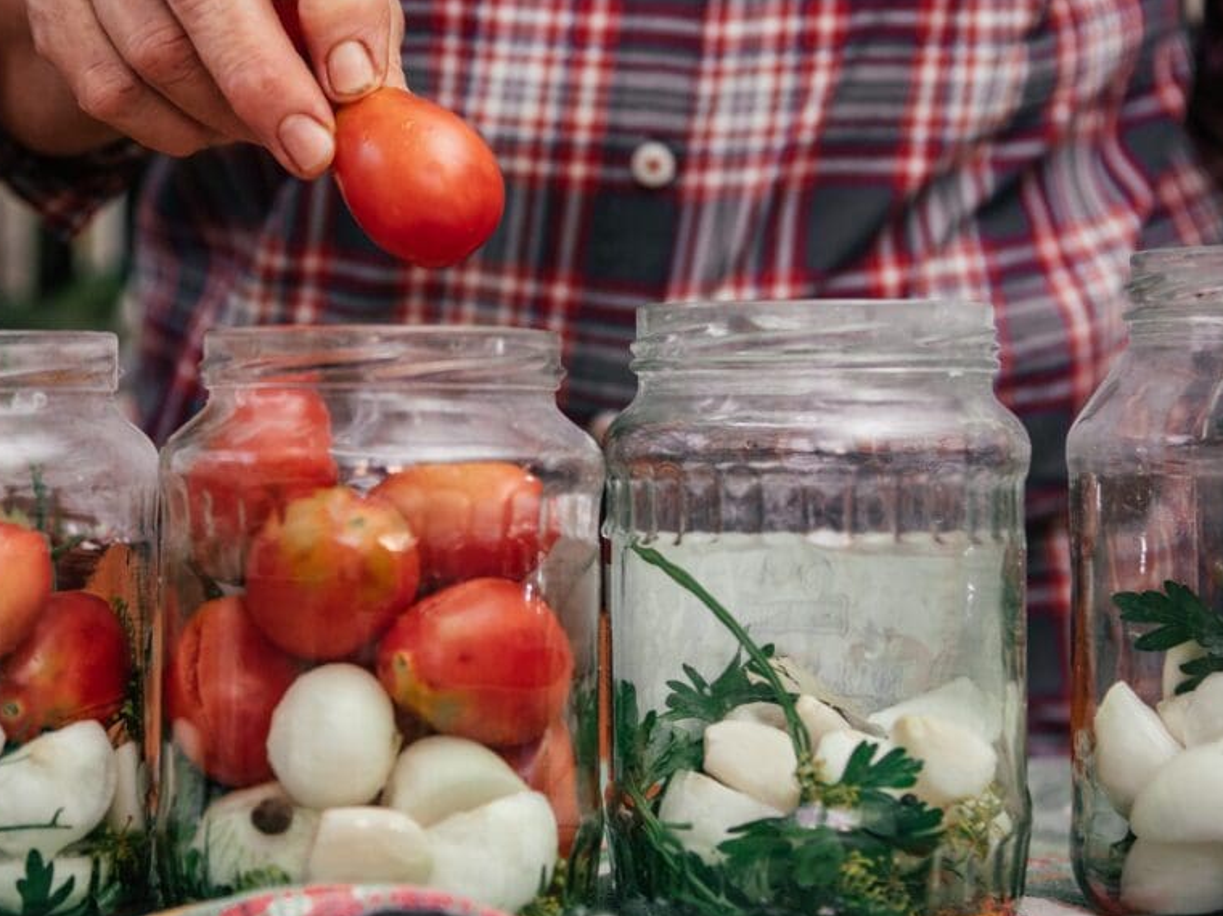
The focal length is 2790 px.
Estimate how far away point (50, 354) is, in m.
0.648
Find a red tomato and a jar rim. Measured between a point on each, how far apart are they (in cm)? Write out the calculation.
Red tomato: at (479, 662), depth: about 60.5 cm
Jar rim: at (383, 354), depth: about 63.5 cm
Gap across the image: about 7.1 cm
Depth gap = 63.5 - 60.5 = 3.0 cm
Distance = sqrt(gap across the image^2 + depth gap^2) = sqrt(7.1^2 + 3.0^2) = 7.7 cm
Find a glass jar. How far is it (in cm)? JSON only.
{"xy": [817, 622], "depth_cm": 63.0}
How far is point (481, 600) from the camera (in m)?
0.613
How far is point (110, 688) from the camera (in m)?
0.623
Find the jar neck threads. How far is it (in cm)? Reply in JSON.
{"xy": [815, 339], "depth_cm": 64.0}
